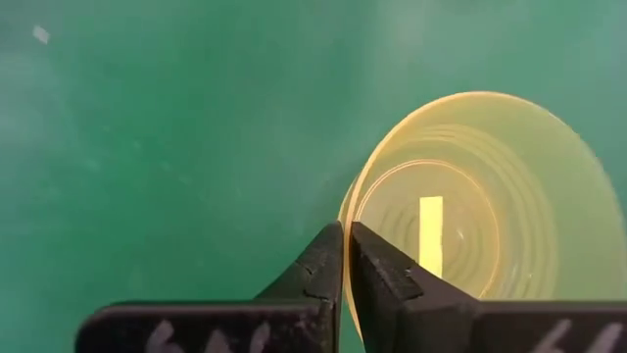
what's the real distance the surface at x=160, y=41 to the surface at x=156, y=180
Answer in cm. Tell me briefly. ~7.8 centimeters
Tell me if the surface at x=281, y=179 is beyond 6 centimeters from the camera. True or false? true
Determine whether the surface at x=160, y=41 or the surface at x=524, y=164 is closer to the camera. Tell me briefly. I'd say the surface at x=524, y=164.
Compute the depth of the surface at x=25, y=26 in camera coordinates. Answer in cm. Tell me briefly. I'd estimate 16.2 centimeters.
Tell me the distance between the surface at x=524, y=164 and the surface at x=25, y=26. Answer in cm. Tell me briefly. 25.2 centimeters
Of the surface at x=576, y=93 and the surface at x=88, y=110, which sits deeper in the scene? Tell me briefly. The surface at x=576, y=93 is more distant.
